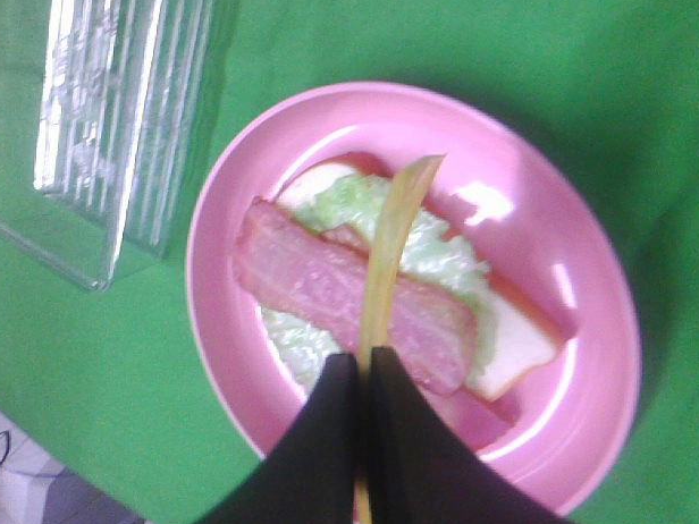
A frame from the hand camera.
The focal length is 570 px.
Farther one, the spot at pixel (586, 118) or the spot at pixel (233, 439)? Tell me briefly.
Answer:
The spot at pixel (233, 439), by depth.
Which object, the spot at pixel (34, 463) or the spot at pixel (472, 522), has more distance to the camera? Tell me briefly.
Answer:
The spot at pixel (34, 463), I'd say.
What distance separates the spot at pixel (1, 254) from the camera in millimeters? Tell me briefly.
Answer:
418mm.
